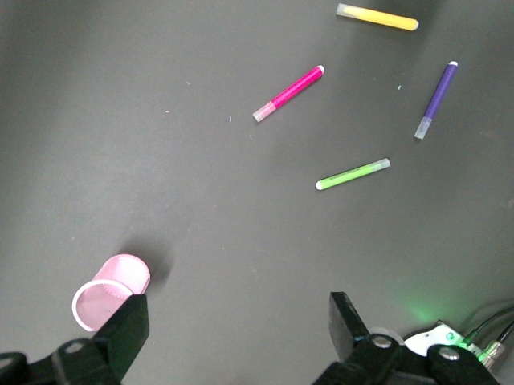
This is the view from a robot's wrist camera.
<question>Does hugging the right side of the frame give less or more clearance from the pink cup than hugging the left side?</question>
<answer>more</answer>
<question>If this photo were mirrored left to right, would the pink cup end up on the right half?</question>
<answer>yes</answer>
